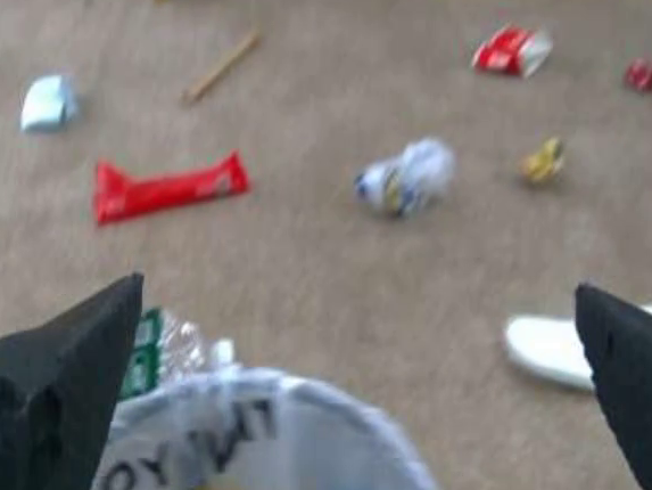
Prompt: What's the distance to the spot at <399, 284> from the camera position, in cm? Number only.
Response: 75.0

Prompt: What's the distance to the spot at <184, 115> from the camera position, in cm? Number only.
Response: 102.3

Prompt: What's the distance to the spot at <201, 446> from the camera position, in cm? Number only.
Response: 32.9

Prompt: What's the distance to the spot at <364, 112> from the camera position, in cm? Number only.
Response: 102.8

